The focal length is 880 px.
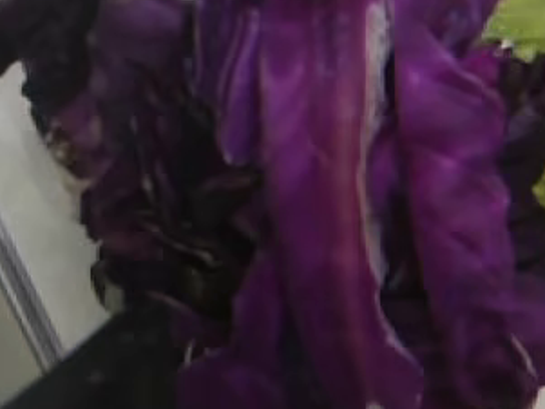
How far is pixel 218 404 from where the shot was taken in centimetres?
18.5

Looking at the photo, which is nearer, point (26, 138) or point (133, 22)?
point (133, 22)

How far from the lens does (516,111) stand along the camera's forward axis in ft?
0.546

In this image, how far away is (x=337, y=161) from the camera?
0.160 meters

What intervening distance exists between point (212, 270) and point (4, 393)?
0.199 feet

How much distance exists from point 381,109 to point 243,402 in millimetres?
68

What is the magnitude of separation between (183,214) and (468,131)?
0.184 feet

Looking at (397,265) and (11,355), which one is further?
(11,355)

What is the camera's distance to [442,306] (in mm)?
168

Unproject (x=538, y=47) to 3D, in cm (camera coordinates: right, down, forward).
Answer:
(5.1, -3.0, 16.6)

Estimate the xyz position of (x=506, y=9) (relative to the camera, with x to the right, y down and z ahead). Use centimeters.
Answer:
(4.5, -3.7, 16.6)

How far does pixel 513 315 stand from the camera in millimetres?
168

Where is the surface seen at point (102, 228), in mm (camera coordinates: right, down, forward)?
(-32, 5, 175)

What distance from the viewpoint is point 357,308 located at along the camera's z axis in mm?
167

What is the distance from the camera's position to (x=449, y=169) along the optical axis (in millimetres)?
162

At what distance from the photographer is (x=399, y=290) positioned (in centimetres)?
17.0

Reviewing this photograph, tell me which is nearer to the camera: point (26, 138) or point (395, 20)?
point (395, 20)

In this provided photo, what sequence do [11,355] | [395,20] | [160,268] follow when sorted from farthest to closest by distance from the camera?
1. [11,355]
2. [160,268]
3. [395,20]

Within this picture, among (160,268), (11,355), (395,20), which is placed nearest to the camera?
(395,20)

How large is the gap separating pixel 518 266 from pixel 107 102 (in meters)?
0.085

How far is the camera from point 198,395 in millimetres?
185

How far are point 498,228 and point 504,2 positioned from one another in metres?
0.044

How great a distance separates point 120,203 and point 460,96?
67mm
